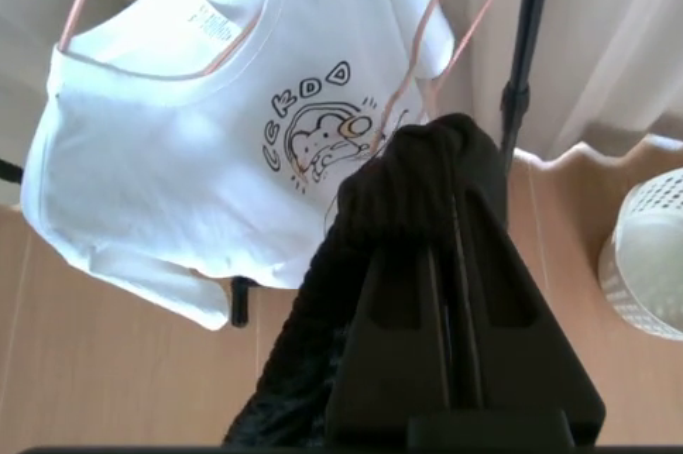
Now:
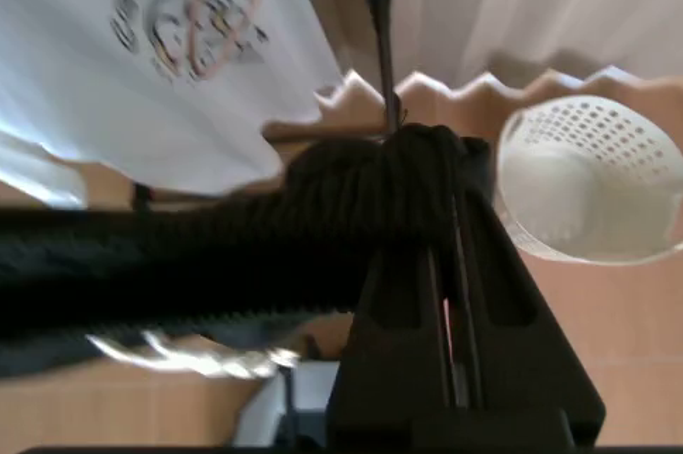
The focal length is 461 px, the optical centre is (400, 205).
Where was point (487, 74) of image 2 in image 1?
[581, 143]
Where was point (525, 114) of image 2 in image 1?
[639, 188]
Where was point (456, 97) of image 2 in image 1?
[548, 168]
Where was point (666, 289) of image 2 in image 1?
out of view
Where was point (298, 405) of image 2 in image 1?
out of view
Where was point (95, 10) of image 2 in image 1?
[250, 141]
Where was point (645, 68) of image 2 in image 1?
out of view
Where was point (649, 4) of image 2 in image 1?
out of view
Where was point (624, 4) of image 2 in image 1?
out of view
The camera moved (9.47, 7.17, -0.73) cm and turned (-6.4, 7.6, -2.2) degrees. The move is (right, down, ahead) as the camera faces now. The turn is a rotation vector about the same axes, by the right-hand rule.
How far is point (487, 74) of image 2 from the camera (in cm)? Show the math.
In image 1: (581, 143)
Lens distortion: small
Without the rotation = (581, 143) rotated by (6.4, -7.6, 2.2) degrees = (520, 99)
Parallax in x = 520 - 487 = 33 px
Pixels from centre = 520 - 400 = 120 px
Depth = (focal length * move right - pixels from centre * move ahead) / parallax = (461 * 9.47 - 120 * (-0.73)) / 33 = (4365.67 - (-87.6)) / 33 = 4453.27 / 33 = 134.9 cm
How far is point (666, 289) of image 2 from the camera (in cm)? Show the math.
In image 1: out of view, so can't triangulate
Estimated depth ~ 128.4 cm
